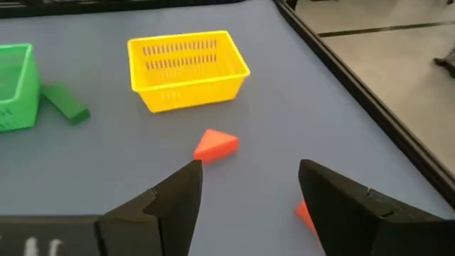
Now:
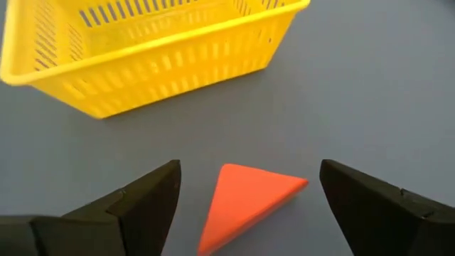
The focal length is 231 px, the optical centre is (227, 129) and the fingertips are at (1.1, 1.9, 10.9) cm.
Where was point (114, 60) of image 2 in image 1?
[165, 88]
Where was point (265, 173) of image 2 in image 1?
[222, 134]
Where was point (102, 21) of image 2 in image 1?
[153, 68]
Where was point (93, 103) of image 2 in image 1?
[154, 105]
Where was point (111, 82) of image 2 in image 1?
[161, 98]
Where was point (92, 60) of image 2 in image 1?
[157, 87]
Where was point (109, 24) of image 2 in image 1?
[156, 70]
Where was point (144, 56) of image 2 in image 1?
[176, 89]
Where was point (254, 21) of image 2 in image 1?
[224, 80]
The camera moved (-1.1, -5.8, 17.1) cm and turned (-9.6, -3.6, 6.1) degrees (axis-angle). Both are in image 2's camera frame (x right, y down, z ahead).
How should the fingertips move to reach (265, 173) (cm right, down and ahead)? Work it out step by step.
Same point in image 1: (222, 134)
Lens distortion: small
Without the rotation = (222, 134) rotated by (9.6, 3.6, -6.1) degrees = (235, 95)
Disparity in y = 95 - 173 = -78 px
Pixels from centre = 95 - 129 = -34 px
Depth = (focal length · move down - pixels from centre · move ahead) / disparity = (231 · (-5.8) - (-34) · 17.1) / (-78) = (-1339.8 - (-581.4)) / (-78) = -758.4 / (-78) = 9.7 cm
Right of the camera = (x - centre x) · depth / focal length = (265 - 227) · 9.7 / 231 = 1.6 cm
Down from the camera = (y - centre y) · depth / focal length = (173 - 129) · 9.7 / 231 = 1.8 cm
Offset = (right, down, depth) - fingertips = (1.6, 1.8, 9.7) - (1.1, 1.9, 10.9) = (0.5, -0.1, -1.2) cm
Would the fingertips close on that exact spot? yes
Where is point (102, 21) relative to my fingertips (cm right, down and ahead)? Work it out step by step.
Same point in image 1: (153, 68)
Lens distortion: small
Without the rotation = (153, 68) rotated by (9.6, 3.6, -6.1) degrees = (157, 34)
Disparity in x = 157 - 102 = 55 px
Pixels from centre = 157 - 227 = -70 px
Depth = (focal length · move right - pixels from centre · move ahead) / disparity = (231 · (-1.1) - (-70) · 17.1) / 55 = (-254.1 - (-1197)) / 55 = 942.9 / 55 = 17.1 cm
Right of the camera = (x - centre x) · depth / focal length = (102 - 227) · 17.1 / 231 = -9.3 cm
Down from the camera = (y - centre y) · depth / focal length = (21 - 129) · 17.1 / 231 = -8.0 cm
Offset = (right, down, depth) - fingertips = (-9.3, -8.0, 17.1) - (1.1, 1.9, 10.9) = (-10.4, -9.9, 6.2) cm
Would the fingertips close on that exact spot? no
